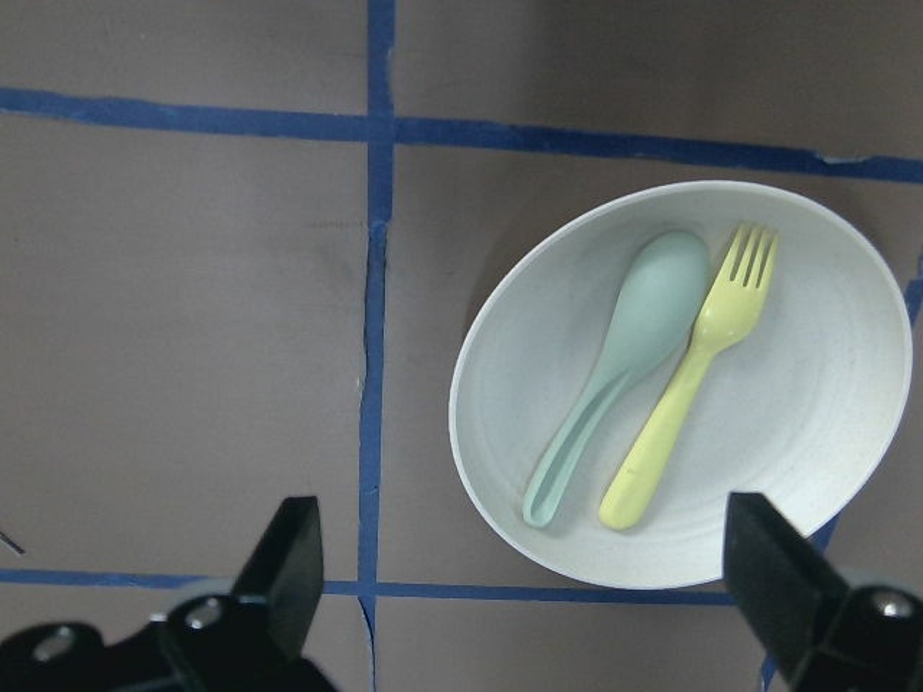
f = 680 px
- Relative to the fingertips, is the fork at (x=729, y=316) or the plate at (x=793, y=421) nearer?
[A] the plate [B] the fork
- [B] the fork
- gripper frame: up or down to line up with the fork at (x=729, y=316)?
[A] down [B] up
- [B] up
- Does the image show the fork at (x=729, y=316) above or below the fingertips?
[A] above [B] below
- [A] above
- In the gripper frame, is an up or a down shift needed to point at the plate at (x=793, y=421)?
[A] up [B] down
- [B] down
